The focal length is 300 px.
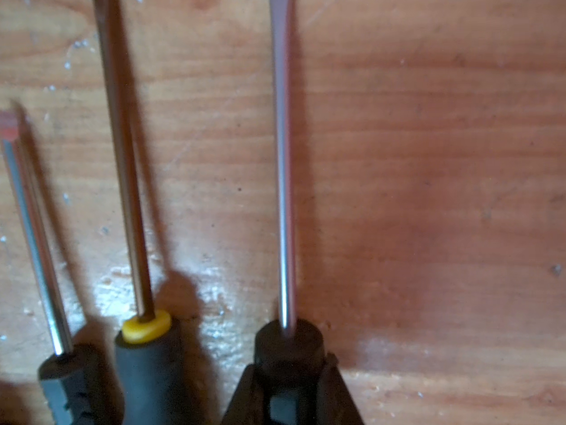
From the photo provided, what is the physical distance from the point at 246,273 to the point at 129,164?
0.146 feet

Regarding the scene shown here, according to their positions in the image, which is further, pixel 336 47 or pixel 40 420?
pixel 40 420

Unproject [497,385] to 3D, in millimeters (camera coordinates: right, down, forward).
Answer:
(71, 54, 99)

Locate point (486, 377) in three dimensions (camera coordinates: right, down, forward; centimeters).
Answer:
(6.7, 5.1, 9.8)

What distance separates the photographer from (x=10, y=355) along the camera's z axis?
0.108m

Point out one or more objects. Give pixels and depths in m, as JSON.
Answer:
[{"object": "flathead screwdriver", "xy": [285, 178], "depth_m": 0.085}, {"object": "counter", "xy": [520, 178], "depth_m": 0.083}]

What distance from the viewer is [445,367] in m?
0.099

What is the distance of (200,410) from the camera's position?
10.4cm

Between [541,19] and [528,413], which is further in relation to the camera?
[528,413]

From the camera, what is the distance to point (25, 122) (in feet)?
0.288

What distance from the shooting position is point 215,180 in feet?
0.289

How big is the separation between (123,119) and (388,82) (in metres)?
0.072

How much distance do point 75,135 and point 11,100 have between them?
19mm

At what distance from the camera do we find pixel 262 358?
0.084 metres

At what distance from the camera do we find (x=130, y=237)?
0.285ft

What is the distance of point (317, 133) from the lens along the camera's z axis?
83mm

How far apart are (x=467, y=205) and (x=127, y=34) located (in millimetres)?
103
